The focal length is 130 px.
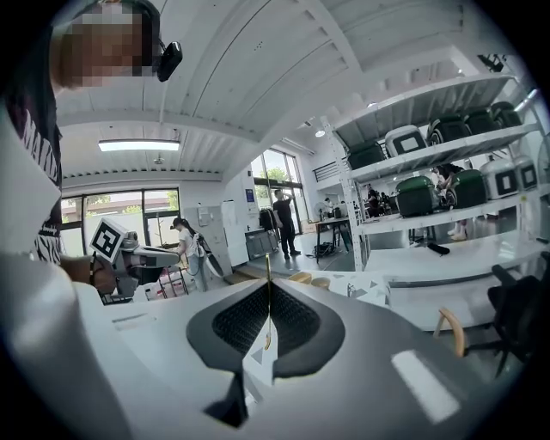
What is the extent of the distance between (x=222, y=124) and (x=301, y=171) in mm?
5439

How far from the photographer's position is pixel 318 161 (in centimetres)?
683.4

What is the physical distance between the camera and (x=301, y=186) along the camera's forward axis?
6.653 metres

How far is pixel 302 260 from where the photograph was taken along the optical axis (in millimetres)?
2560

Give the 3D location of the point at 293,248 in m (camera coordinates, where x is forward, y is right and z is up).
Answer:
(3.051, 0.479, -0.751)

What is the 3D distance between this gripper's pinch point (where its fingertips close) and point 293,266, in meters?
2.427

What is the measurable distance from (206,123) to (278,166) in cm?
461.5

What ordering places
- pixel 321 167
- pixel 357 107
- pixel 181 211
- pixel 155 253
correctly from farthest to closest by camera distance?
pixel 321 167
pixel 357 107
pixel 181 211
pixel 155 253

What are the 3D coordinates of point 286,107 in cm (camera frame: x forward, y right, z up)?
(165.7, 20.3, 169.8)

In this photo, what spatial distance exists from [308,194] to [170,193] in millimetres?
5838

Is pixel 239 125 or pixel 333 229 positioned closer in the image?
pixel 239 125

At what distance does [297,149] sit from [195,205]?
19.403ft

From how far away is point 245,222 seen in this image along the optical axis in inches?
157.07

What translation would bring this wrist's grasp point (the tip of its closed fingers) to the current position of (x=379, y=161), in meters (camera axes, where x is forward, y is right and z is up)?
(0.663, 0.799, 0.475)

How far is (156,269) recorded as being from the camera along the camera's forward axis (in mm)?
219

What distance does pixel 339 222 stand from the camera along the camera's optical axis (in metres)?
1.970

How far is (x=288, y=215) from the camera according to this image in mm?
2934

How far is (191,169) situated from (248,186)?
6.164 feet

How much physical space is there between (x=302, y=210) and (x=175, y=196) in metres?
5.298

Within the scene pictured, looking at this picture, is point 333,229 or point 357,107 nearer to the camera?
point 333,229

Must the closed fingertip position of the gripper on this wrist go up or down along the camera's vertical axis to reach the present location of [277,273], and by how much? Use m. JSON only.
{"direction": "down", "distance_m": 1.008}

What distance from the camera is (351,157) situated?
2.961ft

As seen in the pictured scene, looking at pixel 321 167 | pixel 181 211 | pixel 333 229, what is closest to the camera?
pixel 333 229

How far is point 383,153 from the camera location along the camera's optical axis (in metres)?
0.769

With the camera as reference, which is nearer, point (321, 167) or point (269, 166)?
point (269, 166)

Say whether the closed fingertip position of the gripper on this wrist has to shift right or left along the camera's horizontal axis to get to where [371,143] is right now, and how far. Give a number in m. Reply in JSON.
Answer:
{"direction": "right", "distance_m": 0.757}

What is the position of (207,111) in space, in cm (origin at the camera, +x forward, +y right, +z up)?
(140.6, -92.4, 149.1)
